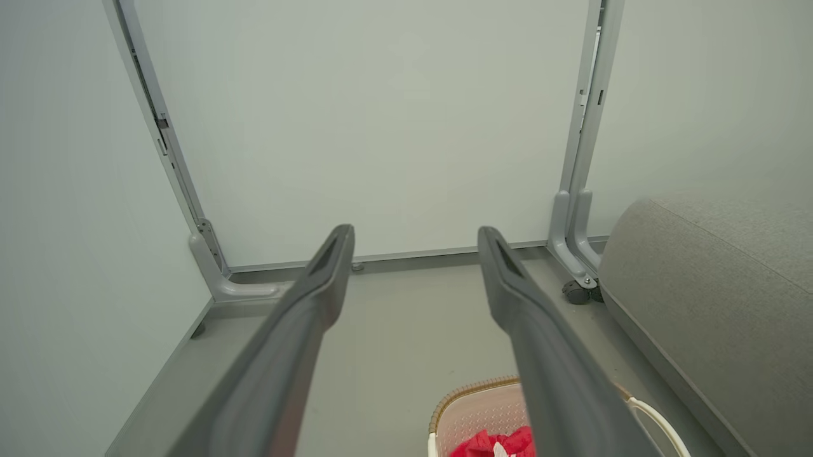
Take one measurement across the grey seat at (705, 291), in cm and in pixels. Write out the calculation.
Real size ≈ 37.1 cm
Edge pixels: (705, 198), (705, 428)
Size in the image = 428 - 198 = 230 px
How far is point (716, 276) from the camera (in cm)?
43.3
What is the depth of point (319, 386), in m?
0.631
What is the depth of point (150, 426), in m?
0.566
